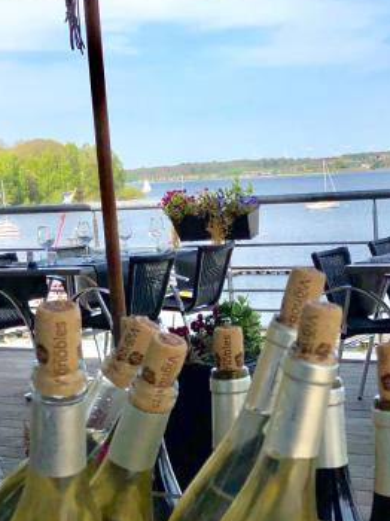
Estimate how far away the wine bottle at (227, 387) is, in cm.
61.0
